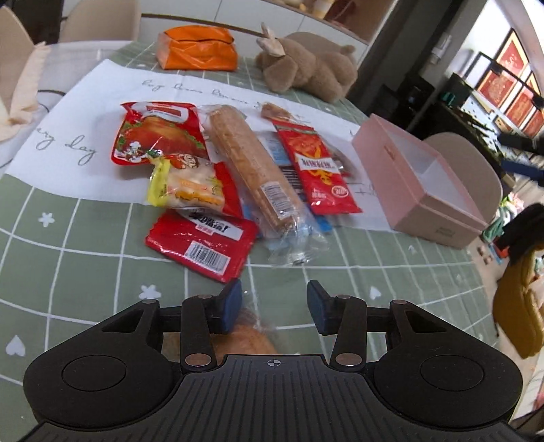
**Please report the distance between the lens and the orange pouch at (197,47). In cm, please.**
About 37.1 cm

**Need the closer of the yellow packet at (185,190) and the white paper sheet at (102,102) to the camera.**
The yellow packet

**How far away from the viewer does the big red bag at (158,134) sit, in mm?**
About 219 mm

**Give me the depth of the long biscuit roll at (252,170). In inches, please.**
About 7.8 in

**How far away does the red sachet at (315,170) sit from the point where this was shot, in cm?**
About 26.2 cm

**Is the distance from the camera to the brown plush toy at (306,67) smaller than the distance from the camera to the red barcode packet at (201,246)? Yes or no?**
No

